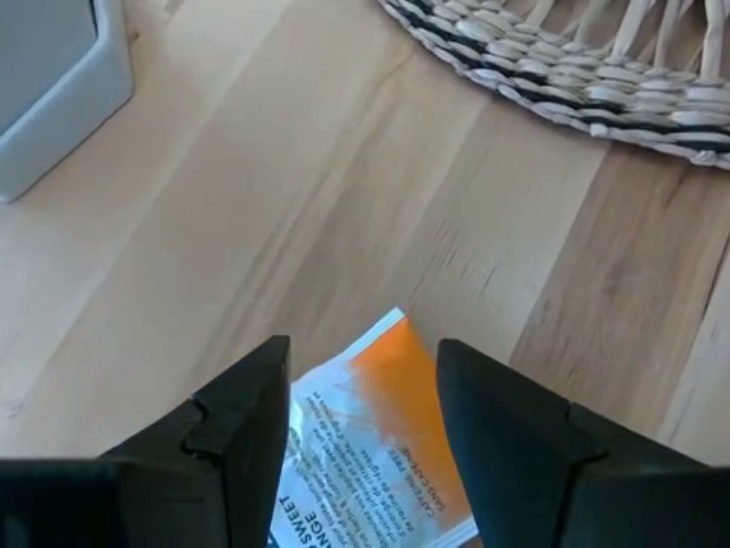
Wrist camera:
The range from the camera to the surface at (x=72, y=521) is 0.033 meters.
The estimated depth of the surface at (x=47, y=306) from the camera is 0.165 meters.
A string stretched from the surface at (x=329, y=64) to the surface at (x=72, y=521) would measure 0.183 meters.
